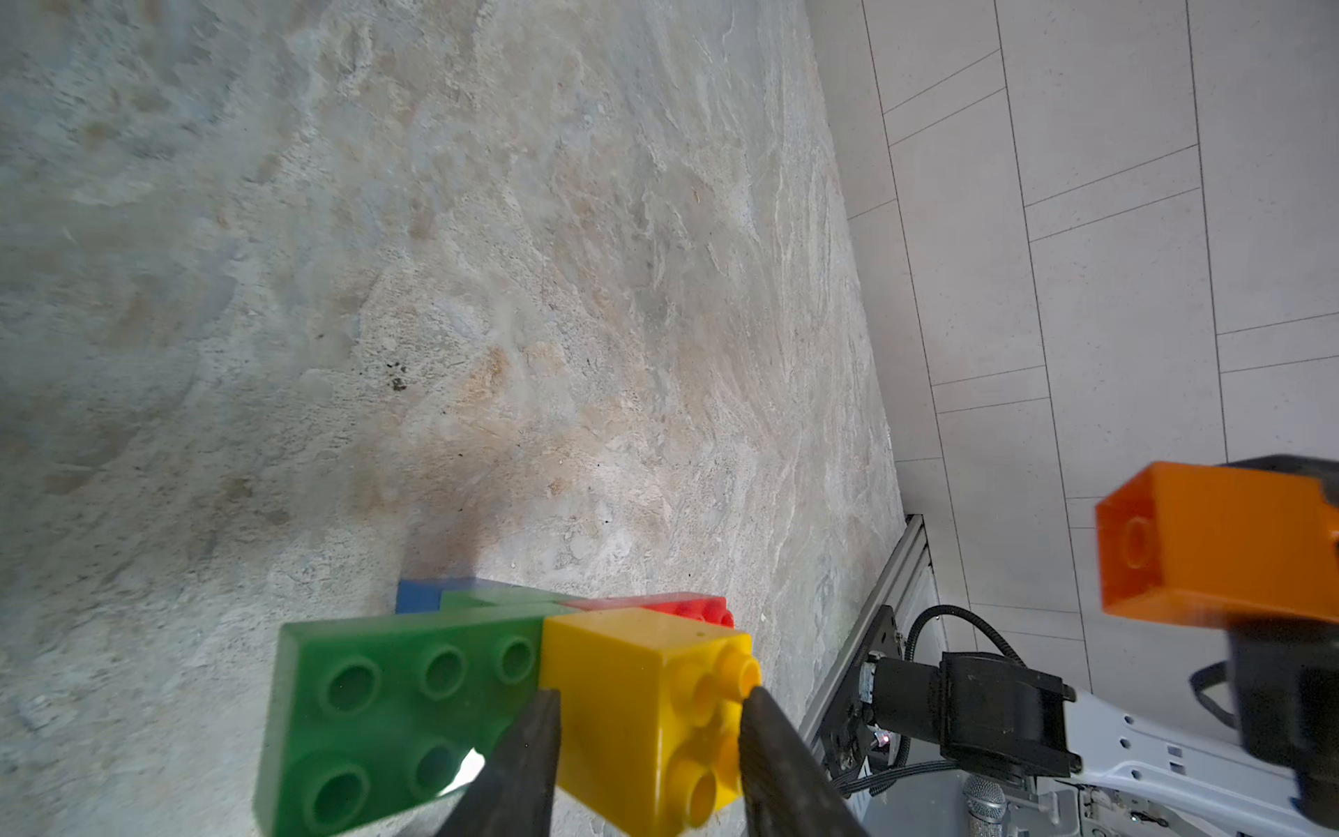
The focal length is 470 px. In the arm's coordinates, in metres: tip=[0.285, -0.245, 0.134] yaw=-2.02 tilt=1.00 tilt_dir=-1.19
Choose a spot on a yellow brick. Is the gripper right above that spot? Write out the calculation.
Yellow brick: at (638, 681)
Spot straight below the gripper: (650, 704)
Gap right in the picture ~ -0.011 m
Gap up in the picture ~ 0.007 m
Picture right, in the arm's axes = (cos(yaw), sin(yaw)) = (cos(-2.02), sin(-2.02)) = (-0.434, -0.901)
Picture up, in the arm's axes = (-sin(yaw), cos(yaw)) = (0.901, -0.434)
Move = gap right * picture right + gap up * picture up = -0.011 * (-0.434, -0.901) + 0.007 * (0.901, -0.434) = (0.011, 0.007) m
New position = tip + move = (0.285, -0.245) + (0.011, 0.007) = (0.296, -0.238) m
Distance to move = sqrt(0.011**2 + 0.007**2) = 0.013 m
Lined up (within 0.02 m)? 0.013 < 0.02, so yes
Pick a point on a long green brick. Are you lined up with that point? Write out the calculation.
Long green brick: at (392, 697)
Spot straight below the gripper: (650, 704)
Gap right in the picture ~ -0.042 m
Gap up in the picture ~ 0.006 m
Picture right, in the arm's axes = (cos(yaw), sin(yaw)) = (cos(-2.02), sin(-2.02)) = (-0.434, -0.901)
Picture up, in the arm's axes = (-sin(yaw), cos(yaw)) = (0.901, -0.434)
Move = gap right * picture right + gap up * picture up = -0.042 * (-0.434, -0.901) + 0.006 * (0.901, -0.434) = (0.024, 0.035) m
New position = tip + move = (0.285, -0.245) + (0.024, 0.035) = (0.309, -0.210) m
Distance to move = sqrt(0.024**2 + 0.035**2) = 0.042 m
Lined up (within 0.02 m)? 0.042 >= 0.02, so no
